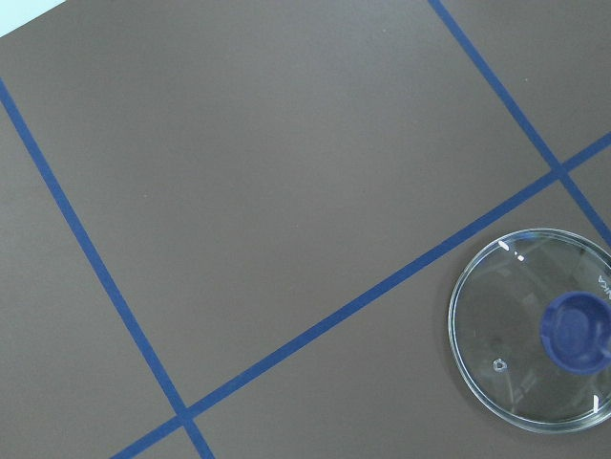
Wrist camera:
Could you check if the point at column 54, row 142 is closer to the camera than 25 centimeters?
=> no
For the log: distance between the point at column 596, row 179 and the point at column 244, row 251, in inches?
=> 13.0 inches
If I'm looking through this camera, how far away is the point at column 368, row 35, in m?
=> 0.427 meters
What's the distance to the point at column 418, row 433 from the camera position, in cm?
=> 37.9 centimeters
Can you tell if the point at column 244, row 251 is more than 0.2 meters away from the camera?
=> yes
